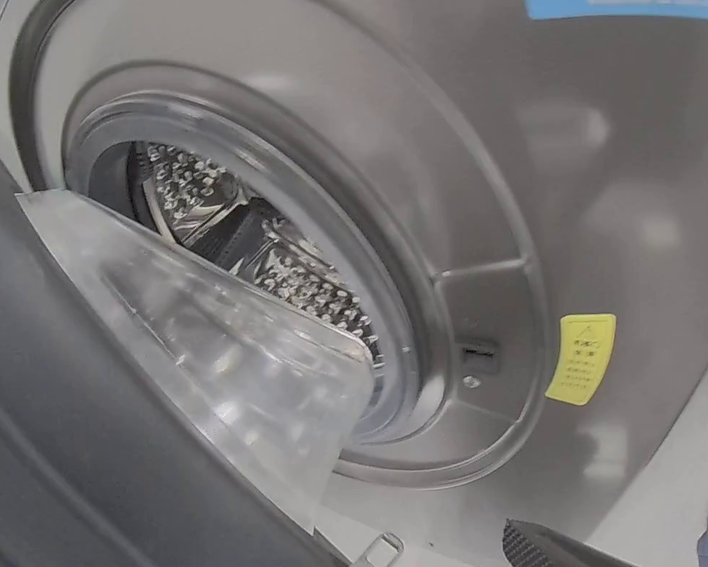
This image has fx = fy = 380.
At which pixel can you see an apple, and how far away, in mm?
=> I can't find the apple in this picture.
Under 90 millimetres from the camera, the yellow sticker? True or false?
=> false
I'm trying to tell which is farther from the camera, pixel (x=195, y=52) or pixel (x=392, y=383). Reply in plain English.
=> That would be pixel (x=392, y=383).
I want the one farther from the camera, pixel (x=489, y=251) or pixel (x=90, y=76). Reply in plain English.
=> It's pixel (x=90, y=76).
